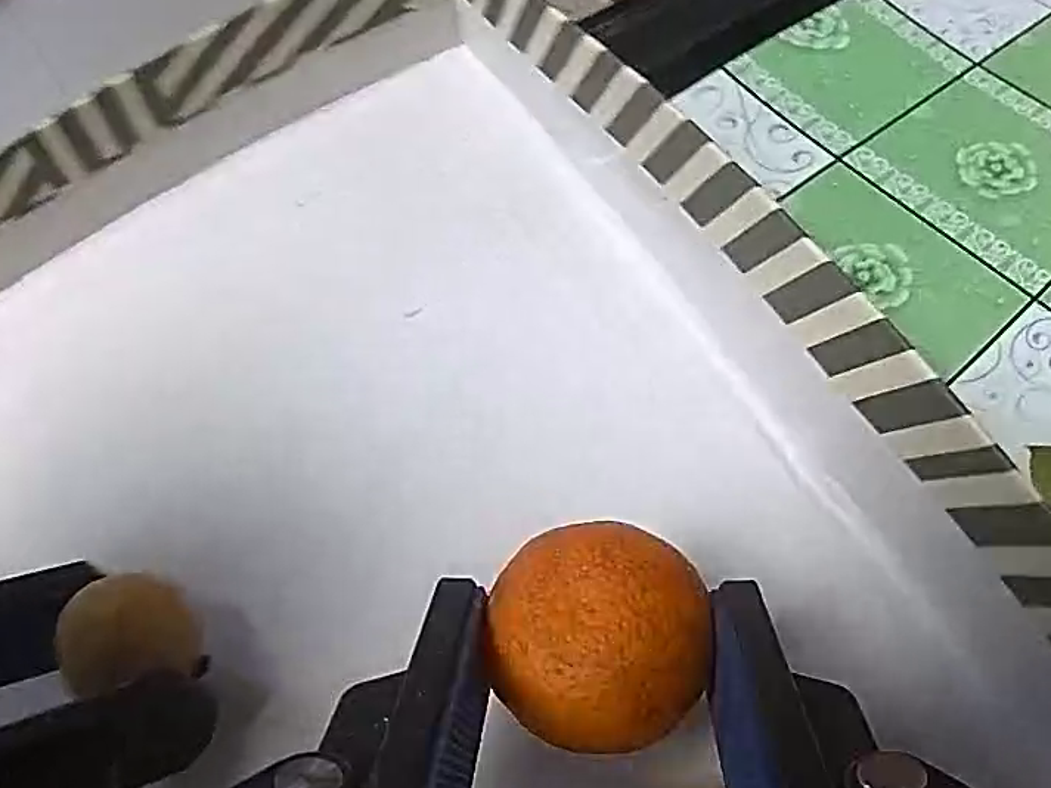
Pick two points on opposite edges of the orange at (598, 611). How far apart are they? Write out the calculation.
Actual size: about 3.0 cm
Edges: (598, 523), (598, 753)
Size in pixels = 753 - 523 = 230 px
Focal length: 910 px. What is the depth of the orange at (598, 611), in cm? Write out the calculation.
Distance from the camera = focal length * actual size / size in pixels = 910 * 3.0 / 230 = 11.9 cm
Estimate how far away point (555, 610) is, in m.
0.111
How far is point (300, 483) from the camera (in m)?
0.162
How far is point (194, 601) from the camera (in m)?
0.151
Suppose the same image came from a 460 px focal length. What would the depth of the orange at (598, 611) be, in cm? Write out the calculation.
Distance from the camera = focal length * actual size / size in pixels = 460 * 3.0 / 230 = 6.0 cm
